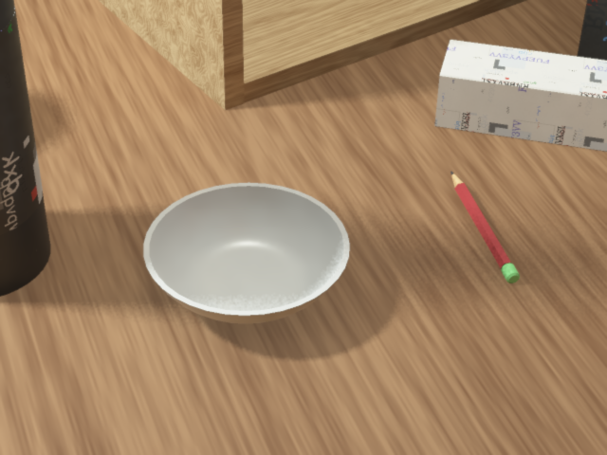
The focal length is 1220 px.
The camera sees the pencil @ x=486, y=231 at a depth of 687 mm.
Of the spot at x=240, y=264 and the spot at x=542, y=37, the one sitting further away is the spot at x=542, y=37.
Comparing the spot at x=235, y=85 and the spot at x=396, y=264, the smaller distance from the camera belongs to the spot at x=396, y=264.
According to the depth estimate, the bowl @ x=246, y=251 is 675 mm from the camera.
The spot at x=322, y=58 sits 818 mm from the camera.
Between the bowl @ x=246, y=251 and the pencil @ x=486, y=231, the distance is 135 mm.
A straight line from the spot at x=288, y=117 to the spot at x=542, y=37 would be 207 mm long.
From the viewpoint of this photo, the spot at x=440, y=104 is 768 mm away.
